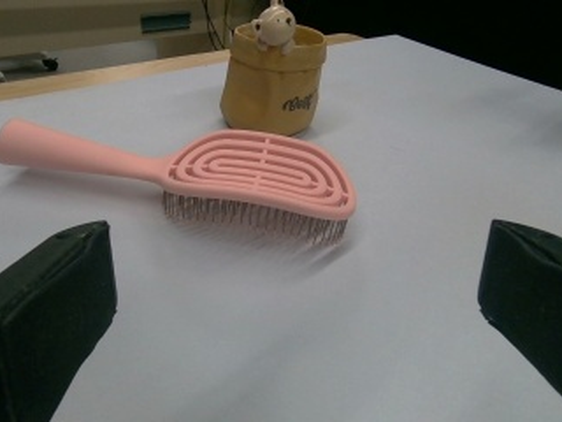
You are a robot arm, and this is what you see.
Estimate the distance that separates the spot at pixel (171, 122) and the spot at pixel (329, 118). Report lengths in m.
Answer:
Roughly 0.151 m in a straight line.
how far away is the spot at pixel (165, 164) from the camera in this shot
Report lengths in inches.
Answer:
I'd estimate 9.2 in.
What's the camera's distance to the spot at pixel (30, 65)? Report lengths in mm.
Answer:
1810 mm.
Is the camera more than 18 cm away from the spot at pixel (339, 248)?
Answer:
Yes
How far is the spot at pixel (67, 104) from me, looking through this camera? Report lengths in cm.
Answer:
It's about 33.1 cm away.
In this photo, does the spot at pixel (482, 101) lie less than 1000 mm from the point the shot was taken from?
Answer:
Yes
